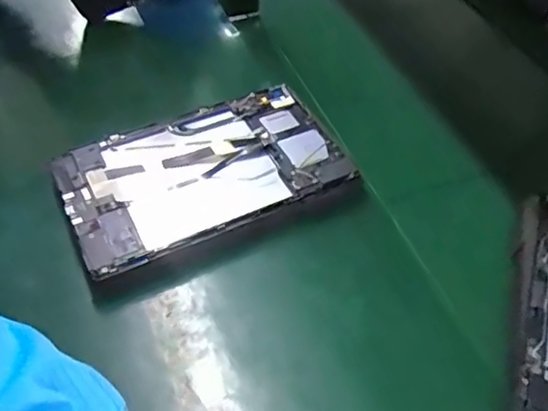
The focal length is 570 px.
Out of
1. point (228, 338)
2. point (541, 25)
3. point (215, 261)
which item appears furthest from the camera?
point (541, 25)

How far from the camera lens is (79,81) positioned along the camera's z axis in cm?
76.0

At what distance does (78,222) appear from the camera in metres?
0.470

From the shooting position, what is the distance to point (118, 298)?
452 millimetres

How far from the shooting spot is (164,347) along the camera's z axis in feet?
1.386

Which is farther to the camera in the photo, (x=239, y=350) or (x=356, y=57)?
(x=356, y=57)

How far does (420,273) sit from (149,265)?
0.218 meters

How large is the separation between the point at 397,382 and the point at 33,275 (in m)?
0.317

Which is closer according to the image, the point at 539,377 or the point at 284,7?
the point at 539,377

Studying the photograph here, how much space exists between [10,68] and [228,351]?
0.497 meters

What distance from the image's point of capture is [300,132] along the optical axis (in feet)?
1.796

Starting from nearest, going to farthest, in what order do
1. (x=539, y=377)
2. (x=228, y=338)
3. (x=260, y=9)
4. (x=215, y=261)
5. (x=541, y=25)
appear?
(x=539, y=377), (x=228, y=338), (x=215, y=261), (x=260, y=9), (x=541, y=25)

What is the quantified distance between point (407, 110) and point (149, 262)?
20.05 inches

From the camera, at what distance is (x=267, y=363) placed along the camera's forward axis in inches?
16.38

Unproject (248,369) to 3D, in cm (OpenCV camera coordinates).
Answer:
(-1.8, 11.8, 41.3)

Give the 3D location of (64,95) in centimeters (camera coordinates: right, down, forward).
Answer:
(-28.2, -14.8, 77.2)

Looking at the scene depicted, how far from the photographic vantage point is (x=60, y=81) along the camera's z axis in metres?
0.758

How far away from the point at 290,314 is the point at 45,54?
1.426ft

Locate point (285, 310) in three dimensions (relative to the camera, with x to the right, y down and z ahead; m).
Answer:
(0.009, 0.082, 0.447)

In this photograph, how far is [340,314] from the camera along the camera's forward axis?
1.476 feet

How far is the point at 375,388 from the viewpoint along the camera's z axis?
409 millimetres

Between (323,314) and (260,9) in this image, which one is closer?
(323,314)

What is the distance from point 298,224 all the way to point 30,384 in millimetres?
249
